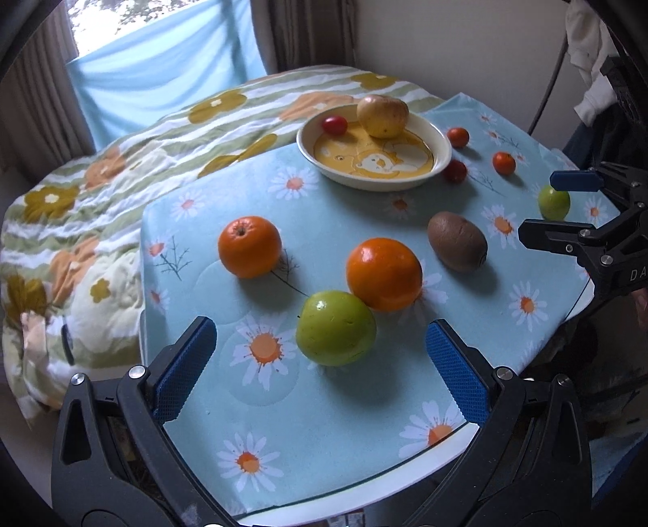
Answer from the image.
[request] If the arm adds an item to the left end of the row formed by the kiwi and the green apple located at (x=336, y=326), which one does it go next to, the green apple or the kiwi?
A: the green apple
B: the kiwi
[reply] A: the green apple
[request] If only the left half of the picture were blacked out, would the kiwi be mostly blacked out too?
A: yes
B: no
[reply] B: no
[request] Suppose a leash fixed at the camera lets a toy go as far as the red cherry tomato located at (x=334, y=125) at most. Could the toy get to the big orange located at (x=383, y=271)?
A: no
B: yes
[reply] B: yes
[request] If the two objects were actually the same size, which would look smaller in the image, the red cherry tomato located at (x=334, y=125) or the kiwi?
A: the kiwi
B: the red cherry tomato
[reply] B: the red cherry tomato
